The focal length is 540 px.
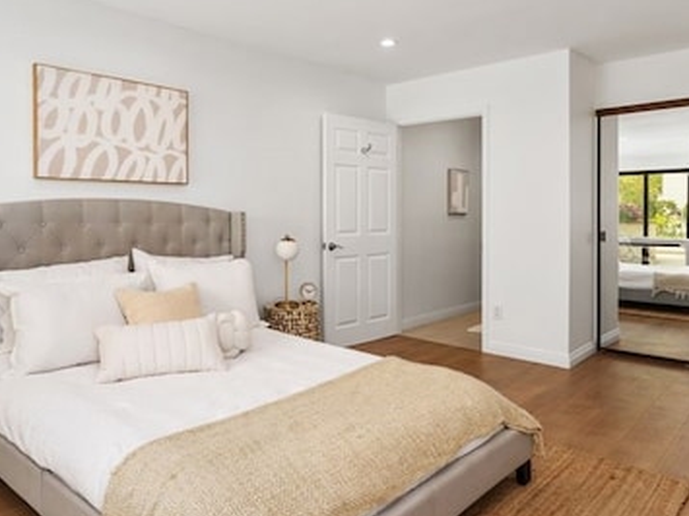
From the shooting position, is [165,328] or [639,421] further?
[639,421]

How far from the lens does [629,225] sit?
15.7 ft

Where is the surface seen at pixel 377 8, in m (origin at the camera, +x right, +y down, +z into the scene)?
(0.21, -1.59, 3.33)

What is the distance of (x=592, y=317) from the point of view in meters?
4.78

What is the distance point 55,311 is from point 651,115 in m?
4.58

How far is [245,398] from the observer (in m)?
2.15

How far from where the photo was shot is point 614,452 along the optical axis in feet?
9.43

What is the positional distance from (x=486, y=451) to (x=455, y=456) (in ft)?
0.79

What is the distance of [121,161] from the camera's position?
11.0ft

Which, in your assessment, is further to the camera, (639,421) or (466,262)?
(466,262)

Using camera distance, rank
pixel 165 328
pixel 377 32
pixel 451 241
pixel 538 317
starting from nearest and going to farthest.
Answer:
pixel 165 328 < pixel 377 32 < pixel 538 317 < pixel 451 241

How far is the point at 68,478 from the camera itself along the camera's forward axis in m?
1.84

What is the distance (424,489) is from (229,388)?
0.85 metres

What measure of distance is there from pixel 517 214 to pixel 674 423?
1.93 m

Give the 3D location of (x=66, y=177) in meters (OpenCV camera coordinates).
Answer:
(-1.63, -0.48, 3.13)

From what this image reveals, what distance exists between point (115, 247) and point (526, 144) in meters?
3.25

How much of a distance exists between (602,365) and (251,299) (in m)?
2.92

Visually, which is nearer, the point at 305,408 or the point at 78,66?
the point at 305,408

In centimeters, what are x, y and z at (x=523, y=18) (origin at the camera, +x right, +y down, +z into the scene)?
(118, -159, 349)

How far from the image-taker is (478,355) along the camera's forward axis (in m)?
4.73

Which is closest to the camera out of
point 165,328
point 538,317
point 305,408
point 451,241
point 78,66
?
point 305,408

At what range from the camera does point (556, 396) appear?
3721 mm

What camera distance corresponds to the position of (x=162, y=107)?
352 cm
